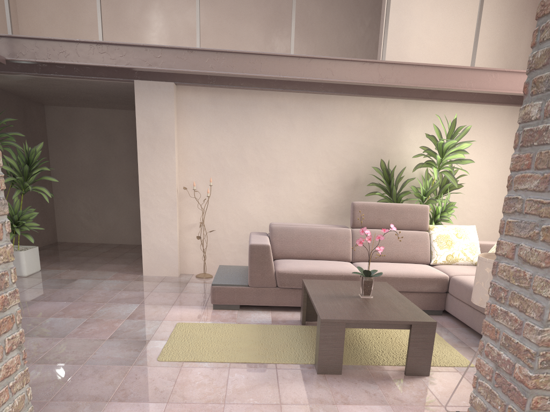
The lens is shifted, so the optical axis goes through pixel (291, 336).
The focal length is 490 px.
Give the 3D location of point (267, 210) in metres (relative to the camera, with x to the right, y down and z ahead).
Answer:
(-0.28, -1.45, 5.64)

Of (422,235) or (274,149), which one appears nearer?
(422,235)

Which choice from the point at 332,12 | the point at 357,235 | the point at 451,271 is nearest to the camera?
the point at 451,271

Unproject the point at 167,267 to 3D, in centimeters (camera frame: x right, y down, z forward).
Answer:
(-142, -78, 558)

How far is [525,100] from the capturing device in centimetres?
168

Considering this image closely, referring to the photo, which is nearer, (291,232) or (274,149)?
(291,232)

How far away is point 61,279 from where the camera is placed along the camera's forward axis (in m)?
5.17

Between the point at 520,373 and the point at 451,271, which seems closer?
the point at 520,373

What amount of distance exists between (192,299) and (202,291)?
13.5 inches

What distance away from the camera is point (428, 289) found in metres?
4.35

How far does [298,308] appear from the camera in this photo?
176 inches

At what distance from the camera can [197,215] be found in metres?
5.60

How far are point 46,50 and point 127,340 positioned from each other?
118 inches

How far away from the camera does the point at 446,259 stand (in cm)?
477

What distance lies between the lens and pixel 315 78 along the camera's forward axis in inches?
180

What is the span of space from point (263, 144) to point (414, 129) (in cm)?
170

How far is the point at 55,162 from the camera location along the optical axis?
24.7ft

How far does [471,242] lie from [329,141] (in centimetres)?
195

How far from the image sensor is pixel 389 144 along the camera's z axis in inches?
217

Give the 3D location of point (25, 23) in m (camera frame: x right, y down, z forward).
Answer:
(-3.52, -4.14, 6.45)

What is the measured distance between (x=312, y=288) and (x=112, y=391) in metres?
1.66

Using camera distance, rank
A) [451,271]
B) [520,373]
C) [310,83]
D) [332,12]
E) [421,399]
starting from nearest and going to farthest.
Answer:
[520,373], [421,399], [451,271], [310,83], [332,12]

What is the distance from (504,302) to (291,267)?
2.66 metres
